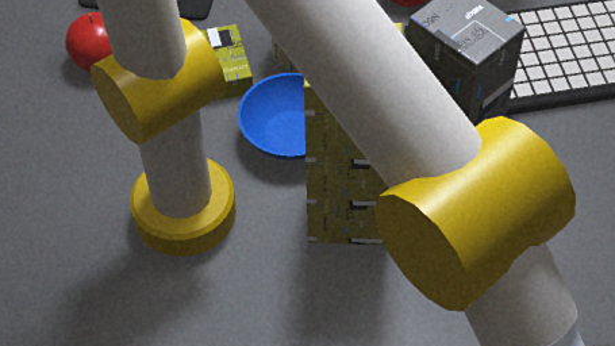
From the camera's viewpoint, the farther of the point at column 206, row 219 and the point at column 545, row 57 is the point at column 545, row 57.
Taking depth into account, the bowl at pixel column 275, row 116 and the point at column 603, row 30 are 35.7 cm apart.
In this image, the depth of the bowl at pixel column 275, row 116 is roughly 96.4 cm.
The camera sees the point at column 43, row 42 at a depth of 103.2 cm.
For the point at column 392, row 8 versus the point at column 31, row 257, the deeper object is the point at column 392, row 8.
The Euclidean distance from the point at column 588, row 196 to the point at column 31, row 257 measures 50.7 cm.
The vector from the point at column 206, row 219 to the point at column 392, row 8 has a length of 34.4 cm.
